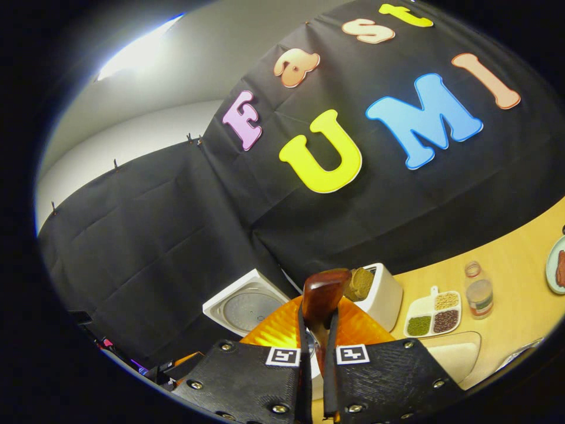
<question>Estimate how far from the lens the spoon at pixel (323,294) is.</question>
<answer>Approx. 9.1 centimeters.</answer>
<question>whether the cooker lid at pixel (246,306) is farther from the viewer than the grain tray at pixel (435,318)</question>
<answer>Yes.</answer>
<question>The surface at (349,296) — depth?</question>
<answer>Approx. 46.3 centimeters.</answer>
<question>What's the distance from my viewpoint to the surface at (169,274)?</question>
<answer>Approx. 100.8 centimeters.</answer>
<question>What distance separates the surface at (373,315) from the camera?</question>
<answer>Approx. 36.6 centimeters.</answer>
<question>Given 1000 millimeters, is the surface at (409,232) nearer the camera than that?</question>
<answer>Yes.</answer>
